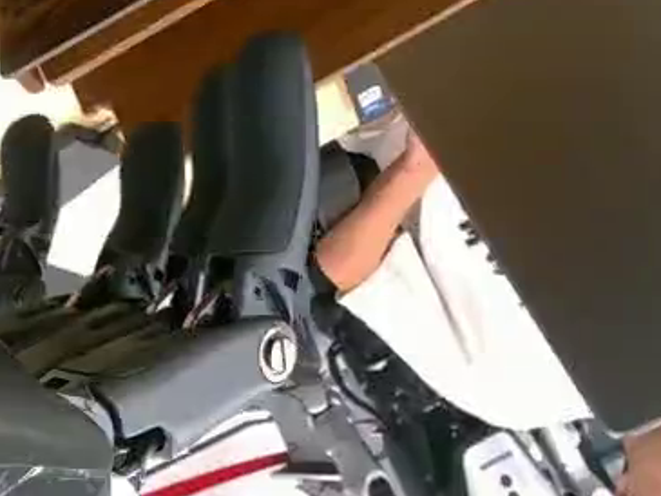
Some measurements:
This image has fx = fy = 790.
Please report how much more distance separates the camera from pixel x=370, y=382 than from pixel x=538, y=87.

71.7 in

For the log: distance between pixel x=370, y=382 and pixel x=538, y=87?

73.5 in

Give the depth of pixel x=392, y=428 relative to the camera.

82.7 in

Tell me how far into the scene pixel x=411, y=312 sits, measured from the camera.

44.0 in

